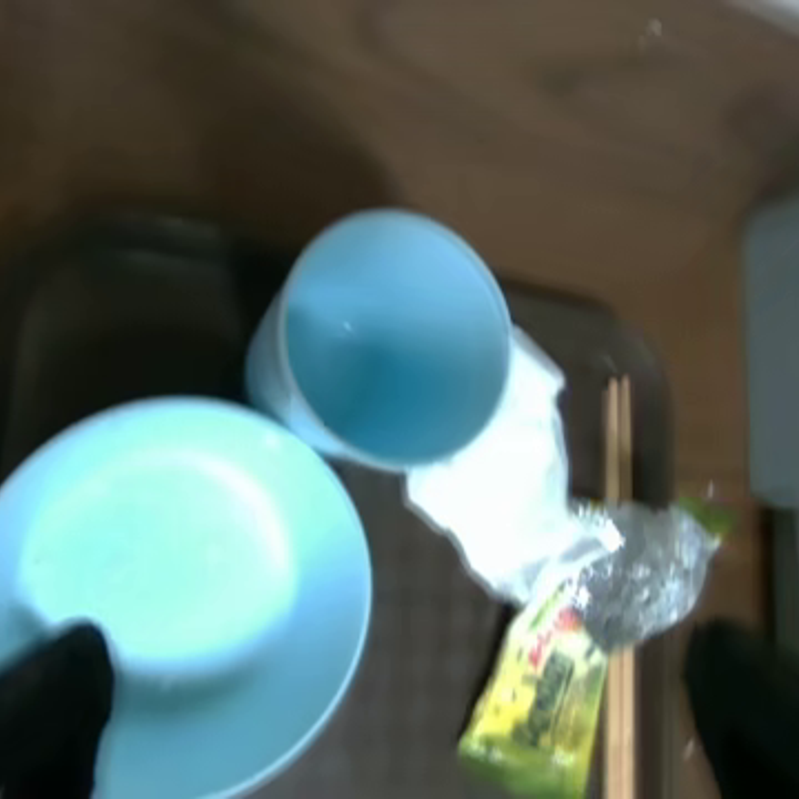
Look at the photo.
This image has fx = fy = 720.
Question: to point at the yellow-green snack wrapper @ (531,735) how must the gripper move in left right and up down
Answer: 0.056 m right, then 0.187 m down

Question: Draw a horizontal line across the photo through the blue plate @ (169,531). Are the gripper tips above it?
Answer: no

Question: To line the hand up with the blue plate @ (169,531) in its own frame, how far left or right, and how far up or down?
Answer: 0.082 m left, then 0.082 m down

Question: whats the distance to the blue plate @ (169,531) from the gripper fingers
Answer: 0.181 m

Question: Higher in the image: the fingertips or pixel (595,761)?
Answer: the fingertips

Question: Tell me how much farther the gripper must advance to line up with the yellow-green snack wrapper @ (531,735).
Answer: 0.139 m

